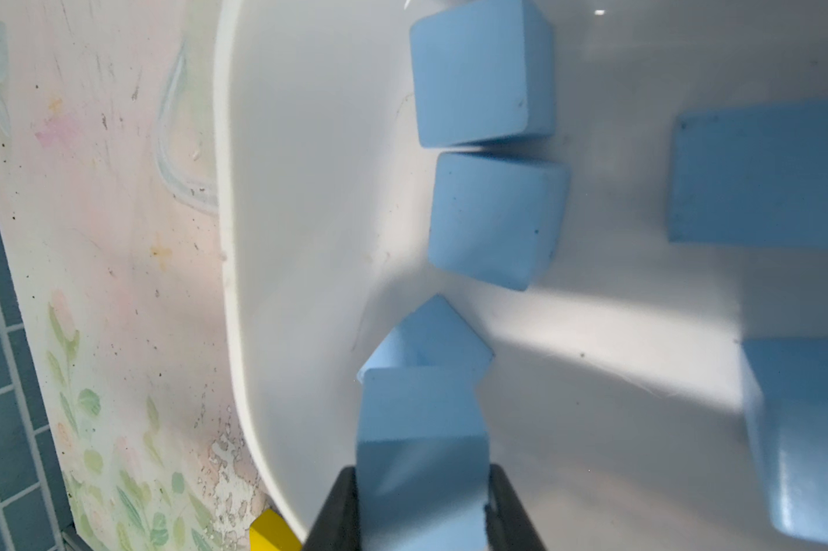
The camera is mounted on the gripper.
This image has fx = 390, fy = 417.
With the gripper as reference, the white tub @ x=237, y=198 sits to the left.
To be aimed dead at the blue block @ x=420, y=440, I should move in my camera view up.
The approach depth from the fingertips to the white tub @ x=237, y=198 is about 3 cm.
The blue block @ x=420, y=440 lies at roughly 8 cm from the camera.
